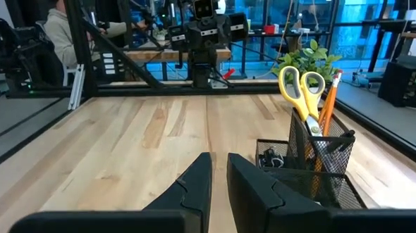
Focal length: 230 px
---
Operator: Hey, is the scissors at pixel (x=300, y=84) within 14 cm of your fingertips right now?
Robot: No.
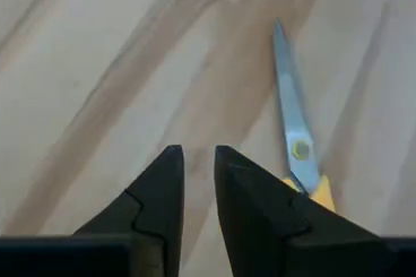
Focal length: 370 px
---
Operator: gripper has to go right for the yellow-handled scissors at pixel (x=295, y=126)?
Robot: Yes.
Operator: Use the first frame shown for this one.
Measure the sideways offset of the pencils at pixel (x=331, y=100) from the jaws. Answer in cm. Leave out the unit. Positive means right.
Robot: 17.6
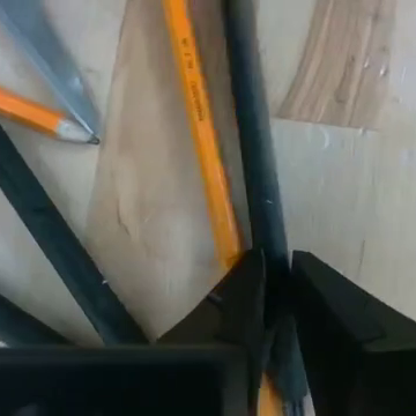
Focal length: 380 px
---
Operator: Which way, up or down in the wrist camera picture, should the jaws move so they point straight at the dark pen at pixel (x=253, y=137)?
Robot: up
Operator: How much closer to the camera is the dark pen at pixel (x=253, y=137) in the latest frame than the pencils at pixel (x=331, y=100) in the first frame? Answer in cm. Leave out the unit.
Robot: 24.2
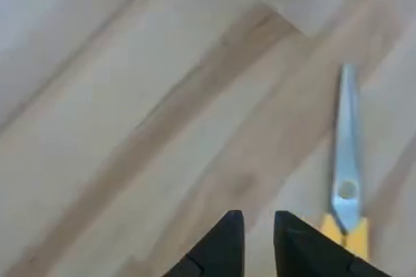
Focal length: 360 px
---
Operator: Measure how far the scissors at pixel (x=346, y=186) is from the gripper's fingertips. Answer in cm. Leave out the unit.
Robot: 12.6
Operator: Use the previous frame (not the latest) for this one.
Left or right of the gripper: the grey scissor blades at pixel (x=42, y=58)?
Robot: left
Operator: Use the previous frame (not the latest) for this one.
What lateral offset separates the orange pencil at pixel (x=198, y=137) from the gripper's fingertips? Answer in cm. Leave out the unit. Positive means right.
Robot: -2.2
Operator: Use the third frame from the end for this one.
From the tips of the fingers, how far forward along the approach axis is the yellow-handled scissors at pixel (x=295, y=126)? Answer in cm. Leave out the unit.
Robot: 10.2
